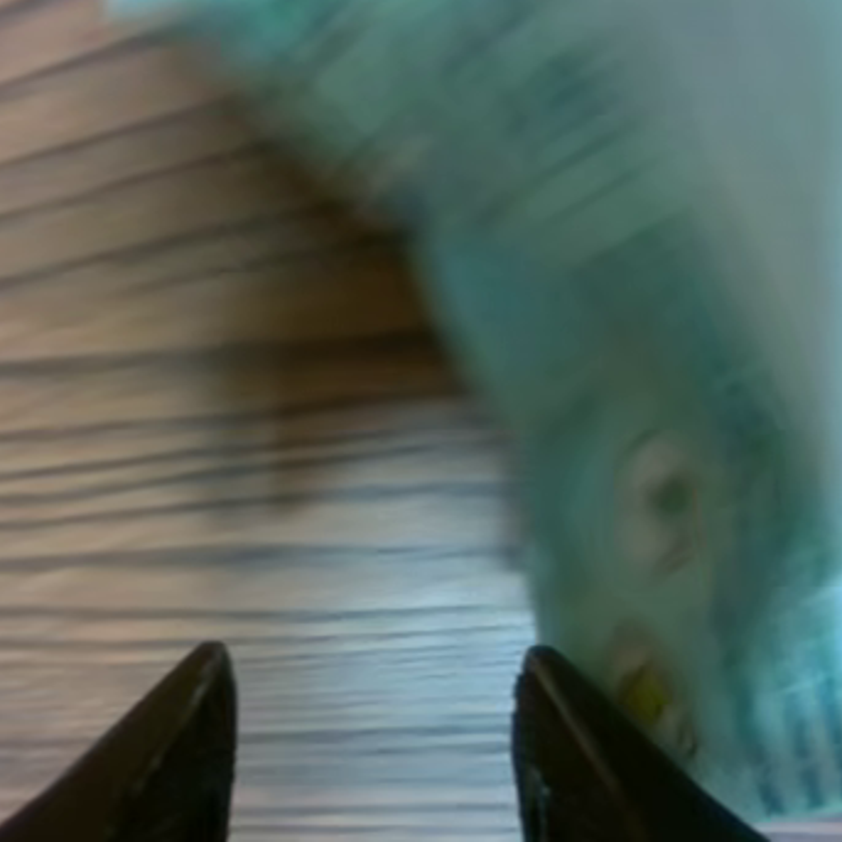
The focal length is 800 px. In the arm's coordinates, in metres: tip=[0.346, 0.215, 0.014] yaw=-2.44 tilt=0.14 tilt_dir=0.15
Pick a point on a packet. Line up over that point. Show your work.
Packet: pixel (767, 182)
Where the gripper would land: (389, 586)
Offset right in the picture ~ 0.042 m
Offset up in the picture ~ 0.057 m
Picture right, in the arm's axes = (cos(yaw), sin(yaw)) = (cos(-2.44), sin(-2.44)) = (-0.764, -0.645)
Picture up, in the arm's axes = (-sin(yaw), cos(yaw)) = (0.645, -0.764)
Move = offset right * picture right + offset up * picture up = 0.042 * (-0.764, -0.645) + 0.057 * (0.645, -0.764) = (0.005, -0.071) m
Goal = tip + move = (0.346, 0.215) + (0.005, -0.071) = (0.351, 0.144) m
Distance to move = sqrt(0.005**2 + (-0.071)**2) = 0.071 m
Lined up before the move (within 0.02 m)? 0.071 >= 0.02, so no
